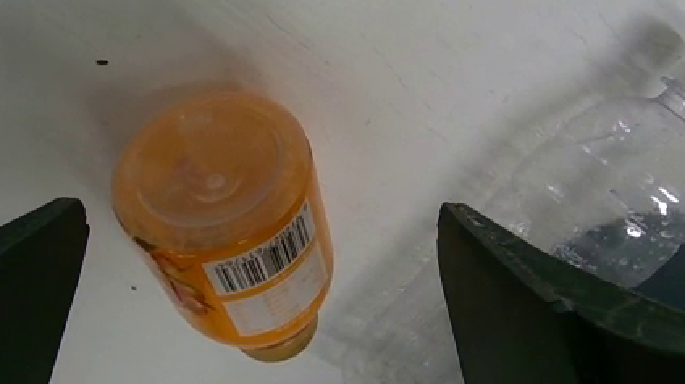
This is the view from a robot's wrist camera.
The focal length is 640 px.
How far does the arm still need to advance before the fingertips are even with the orange bottle?
0.029 metres.
So if I just push forward from here, do I pass within 0.014 metres of the orange bottle?
Nope.
